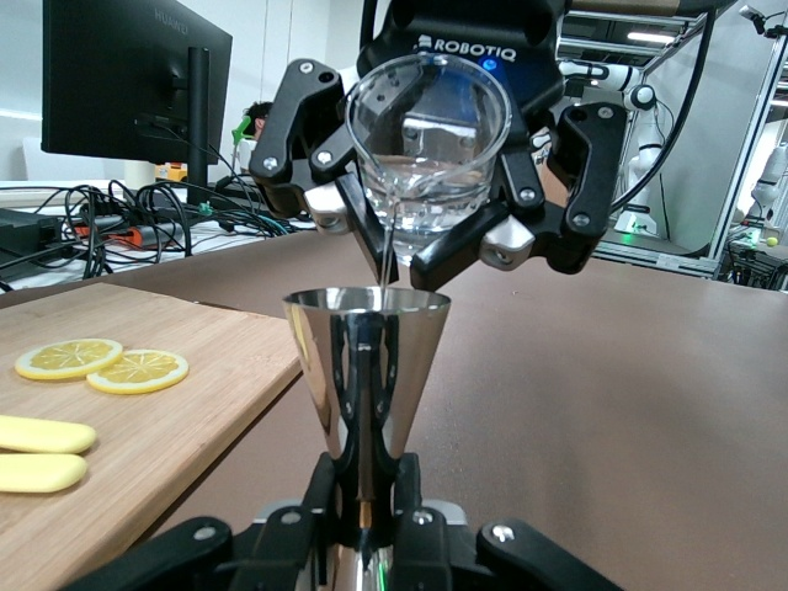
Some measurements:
A scanner reads this picture one horizontal line at a time, beginning with the top line. Which of the silver jigger or the cup does it reach first? the cup
From the camera's view, is the claim 'the cup is not left of the monitor' mistaken? no
With fake shallow focus locked on the nearest part of the scene, which of the cup or the silver jigger would look crisper? the silver jigger
Would a coin placed midway between the silver jigger and the monitor be on the left of the monitor in the photo? no
In a Cartesian frame with y pointing up over the image, would subtracting the y of the cup from the y of the silver jigger give a positive or negative number? negative
